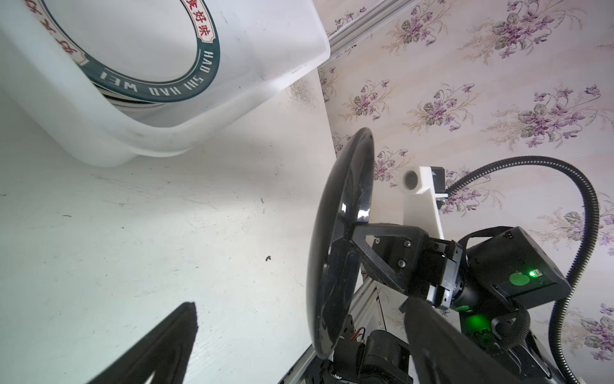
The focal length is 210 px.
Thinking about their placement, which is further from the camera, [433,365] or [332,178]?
[332,178]

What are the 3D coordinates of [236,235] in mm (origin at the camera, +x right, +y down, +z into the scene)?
(-103, 66, 334)

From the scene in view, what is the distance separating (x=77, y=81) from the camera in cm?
10.8

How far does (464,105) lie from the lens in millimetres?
573

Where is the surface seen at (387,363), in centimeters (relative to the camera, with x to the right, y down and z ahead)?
(14.3, 27.5, 36.5)

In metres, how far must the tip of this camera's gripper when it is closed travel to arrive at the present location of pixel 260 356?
0.30

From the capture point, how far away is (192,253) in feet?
0.91

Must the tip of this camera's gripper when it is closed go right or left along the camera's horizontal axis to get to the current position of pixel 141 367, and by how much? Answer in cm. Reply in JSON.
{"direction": "left", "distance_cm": 4.7}

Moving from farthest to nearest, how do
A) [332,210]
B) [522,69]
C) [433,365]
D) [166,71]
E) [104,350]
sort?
[522,69] > [166,71] > [104,350] > [332,210] > [433,365]

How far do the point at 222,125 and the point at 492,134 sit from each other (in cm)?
66.6

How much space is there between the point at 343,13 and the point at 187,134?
0.71 meters

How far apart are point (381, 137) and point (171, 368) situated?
28.37 inches

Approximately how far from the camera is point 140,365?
6.3 centimetres

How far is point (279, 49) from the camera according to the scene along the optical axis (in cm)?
43.5

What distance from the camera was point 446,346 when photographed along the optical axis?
7.0cm

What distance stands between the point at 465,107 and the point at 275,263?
61.1cm

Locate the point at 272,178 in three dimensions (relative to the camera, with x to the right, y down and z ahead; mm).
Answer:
(-61, -20, 426)

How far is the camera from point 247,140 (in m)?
0.39

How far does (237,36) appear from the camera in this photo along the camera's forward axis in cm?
42.5

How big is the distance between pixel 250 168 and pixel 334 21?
22.20 inches

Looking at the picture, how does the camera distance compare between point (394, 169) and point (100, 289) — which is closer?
point (100, 289)

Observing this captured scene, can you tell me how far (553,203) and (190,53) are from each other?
777 millimetres

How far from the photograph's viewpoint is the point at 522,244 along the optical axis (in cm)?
21.8

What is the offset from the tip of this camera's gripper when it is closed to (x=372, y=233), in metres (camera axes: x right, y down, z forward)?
(0.072, -0.008, 0.129)

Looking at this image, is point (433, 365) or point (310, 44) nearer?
point (433, 365)

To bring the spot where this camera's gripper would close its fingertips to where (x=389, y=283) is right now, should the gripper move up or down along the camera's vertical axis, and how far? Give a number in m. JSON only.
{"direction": "down", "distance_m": 0.042}

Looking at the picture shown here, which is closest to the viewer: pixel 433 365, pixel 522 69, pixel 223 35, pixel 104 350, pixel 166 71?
pixel 433 365
